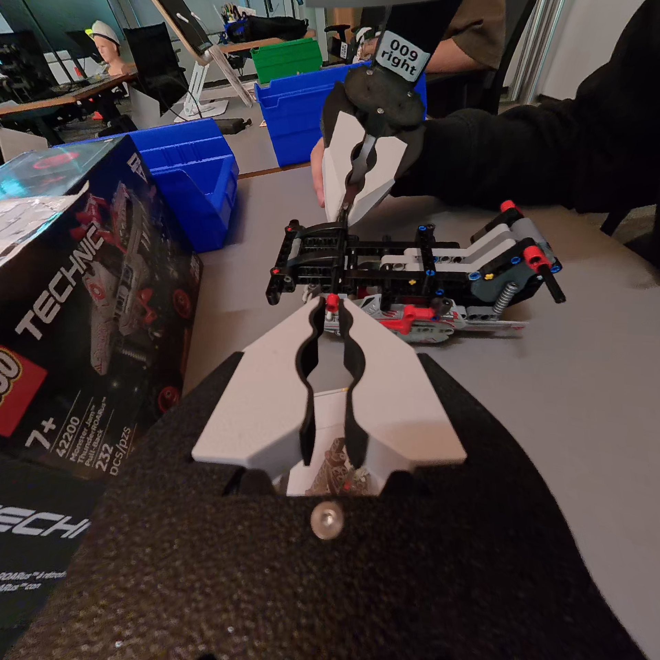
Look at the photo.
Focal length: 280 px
the surface at [642, 232] camera depth	120.1cm
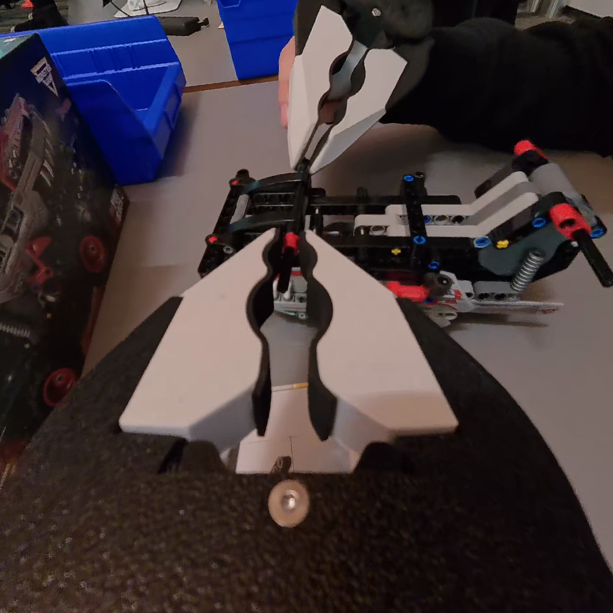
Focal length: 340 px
the surface at [532, 359] camera depth	20.5cm
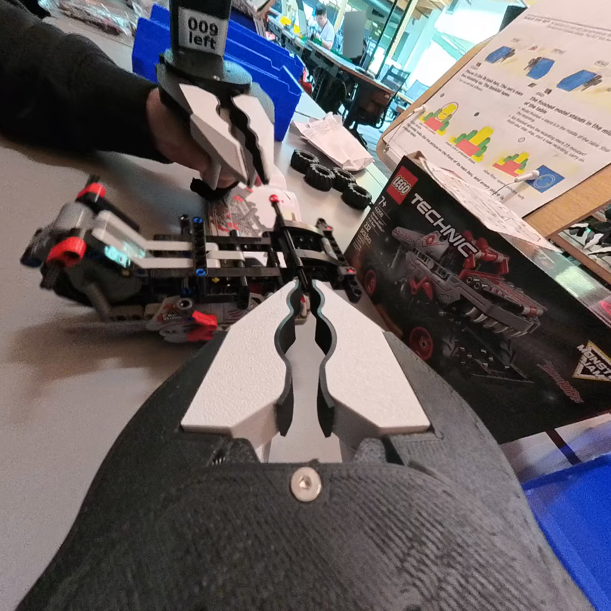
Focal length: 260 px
the surface at [200, 51] camera depth	23.4cm
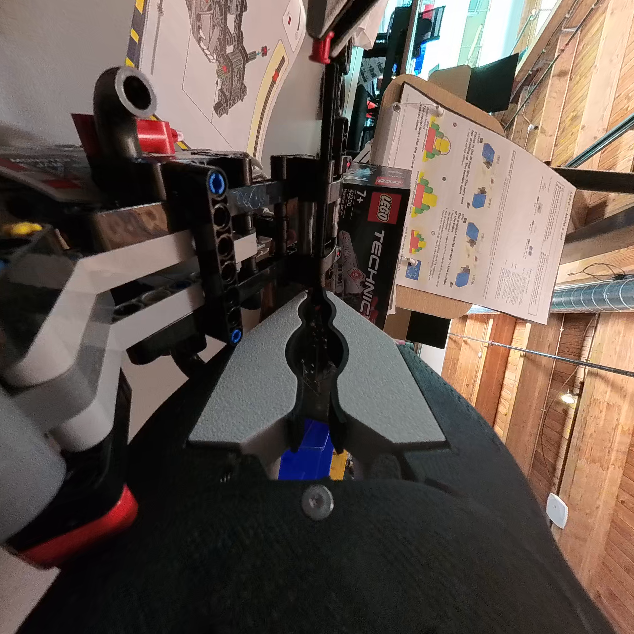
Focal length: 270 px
the surface at [427, 343] camera depth	157.8cm
